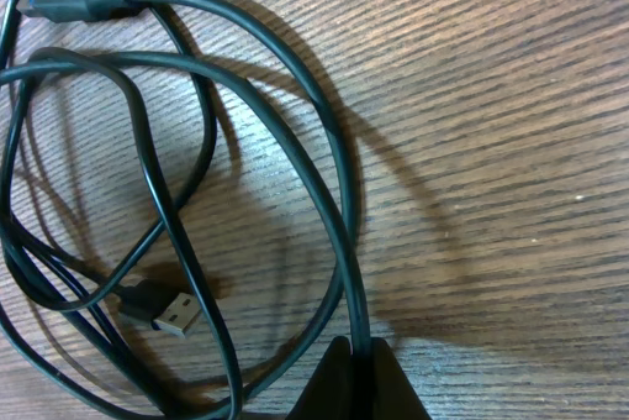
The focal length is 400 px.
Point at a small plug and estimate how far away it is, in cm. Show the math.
Pixel: (158, 306)
Opposite edges: (150, 324), (165, 285)
Apparent size = √((165 − 150)² + (324 − 285)²) = 42 px
Actual size ≈ 1.3 cm
Distance = focal length × actual size ÷ apparent size = 400 × 1.3 ÷ 42 = 12.4 cm
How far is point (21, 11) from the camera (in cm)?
13.2
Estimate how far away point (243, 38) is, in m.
0.108
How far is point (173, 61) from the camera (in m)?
0.112
